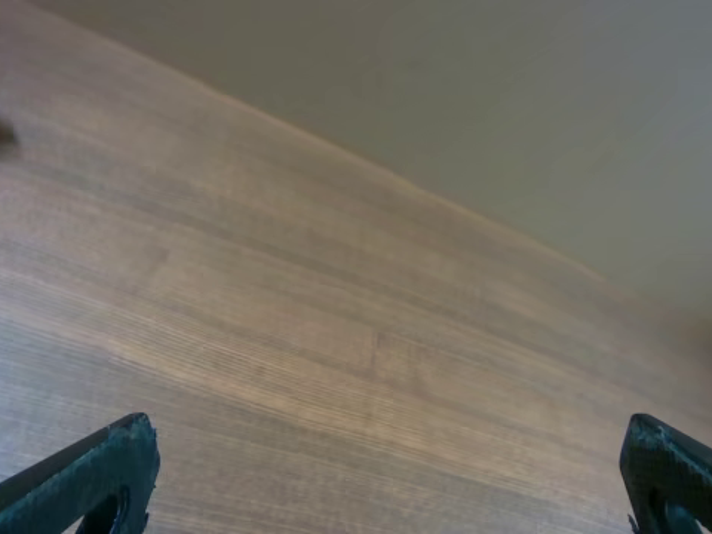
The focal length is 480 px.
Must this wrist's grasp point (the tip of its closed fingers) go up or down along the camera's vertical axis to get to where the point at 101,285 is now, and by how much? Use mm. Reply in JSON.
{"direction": "up", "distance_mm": 23}

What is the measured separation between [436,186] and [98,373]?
0.45 m

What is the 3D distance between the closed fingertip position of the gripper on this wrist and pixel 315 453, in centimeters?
20.4

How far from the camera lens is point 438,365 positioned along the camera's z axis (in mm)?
380

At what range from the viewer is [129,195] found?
38.0 cm

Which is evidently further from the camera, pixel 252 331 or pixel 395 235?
pixel 395 235

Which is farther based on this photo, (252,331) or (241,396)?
(252,331)

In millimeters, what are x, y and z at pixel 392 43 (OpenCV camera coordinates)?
(40, -241, 517)

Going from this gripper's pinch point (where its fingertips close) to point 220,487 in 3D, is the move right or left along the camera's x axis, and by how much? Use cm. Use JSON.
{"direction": "left", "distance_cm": 7.5}

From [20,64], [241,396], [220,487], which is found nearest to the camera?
[220,487]

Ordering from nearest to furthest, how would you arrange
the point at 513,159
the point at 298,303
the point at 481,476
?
the point at 481,476 < the point at 298,303 < the point at 513,159

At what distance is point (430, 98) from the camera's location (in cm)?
54.7

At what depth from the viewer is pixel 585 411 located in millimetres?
416

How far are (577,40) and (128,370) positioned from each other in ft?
1.69

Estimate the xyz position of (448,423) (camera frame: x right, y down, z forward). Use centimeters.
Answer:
(6.7, 11.2, 34.0)

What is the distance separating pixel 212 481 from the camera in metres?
0.25

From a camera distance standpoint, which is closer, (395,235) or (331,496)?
(331,496)

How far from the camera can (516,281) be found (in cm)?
53.7

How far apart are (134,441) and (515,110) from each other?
1.801ft

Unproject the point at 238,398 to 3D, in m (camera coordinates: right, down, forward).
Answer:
(-0.069, 0.077, 0.289)

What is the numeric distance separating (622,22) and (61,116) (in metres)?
0.54

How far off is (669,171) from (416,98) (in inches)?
12.94

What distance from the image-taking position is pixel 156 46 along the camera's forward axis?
21.56 inches

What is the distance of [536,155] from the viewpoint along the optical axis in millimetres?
572

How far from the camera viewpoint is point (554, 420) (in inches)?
15.31

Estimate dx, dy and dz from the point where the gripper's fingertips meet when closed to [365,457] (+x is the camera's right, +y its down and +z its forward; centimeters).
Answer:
(-0.1, 8.2, 19.7)

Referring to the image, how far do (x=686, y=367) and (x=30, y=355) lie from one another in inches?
25.92
